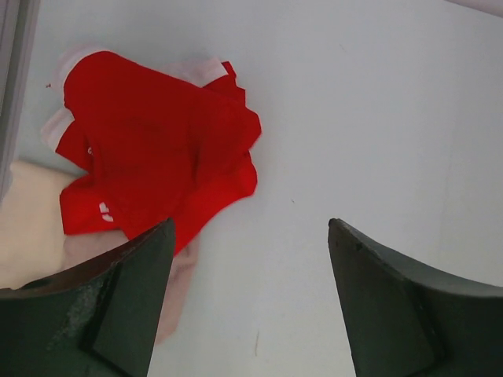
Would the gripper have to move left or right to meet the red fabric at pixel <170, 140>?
Left.
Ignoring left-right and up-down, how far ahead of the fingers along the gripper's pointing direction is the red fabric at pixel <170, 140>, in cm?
Approx. 9.6 centimeters.
